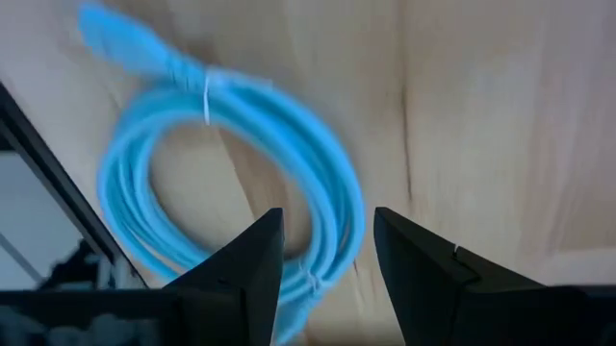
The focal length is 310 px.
[INFO] measured depth of the surface at [129, 98]: 144 mm
[INFO] the surface at [55, 327] distance to camera: 35 mm
[INFO] distance from the surface at [440, 127] to the surface at [585, 45]: 54 mm
[INFO] depth to the surface at [585, 45]: 109 mm
[INFO] which nearer the surface at [354, 61] or the surface at [151, 168]: the surface at [354, 61]
